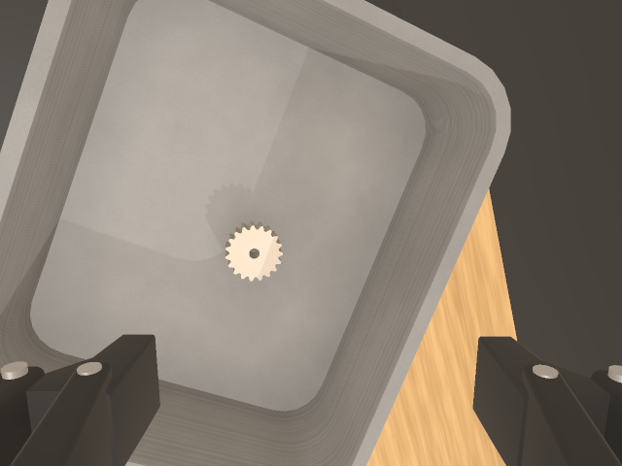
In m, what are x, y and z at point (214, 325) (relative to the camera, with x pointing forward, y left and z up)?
(0.260, 0.054, -0.052)

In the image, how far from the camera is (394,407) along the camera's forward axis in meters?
0.293

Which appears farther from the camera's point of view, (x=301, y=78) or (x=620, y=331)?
(x=620, y=331)

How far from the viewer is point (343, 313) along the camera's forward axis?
272mm

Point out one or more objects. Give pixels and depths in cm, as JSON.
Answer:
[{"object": "gear", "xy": [256, 258], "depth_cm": 24.1}, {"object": "bin", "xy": [219, 152], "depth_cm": 24.3}]

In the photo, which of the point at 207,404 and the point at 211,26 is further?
the point at 207,404

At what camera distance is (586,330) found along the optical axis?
1.011 ft

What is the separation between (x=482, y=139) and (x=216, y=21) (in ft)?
0.459

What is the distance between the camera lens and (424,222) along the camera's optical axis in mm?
227

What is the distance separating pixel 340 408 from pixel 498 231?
0.140m

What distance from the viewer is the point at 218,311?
0.259m

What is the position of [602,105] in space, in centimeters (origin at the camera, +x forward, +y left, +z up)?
(28.0, -17.4, 7.7)

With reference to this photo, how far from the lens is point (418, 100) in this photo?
0.252 meters

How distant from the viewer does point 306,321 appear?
0.882 ft

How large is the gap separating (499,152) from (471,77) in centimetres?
3.3

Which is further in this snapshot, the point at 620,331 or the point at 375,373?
the point at 620,331

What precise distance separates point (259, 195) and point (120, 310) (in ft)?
0.315

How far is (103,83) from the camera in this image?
0.225m
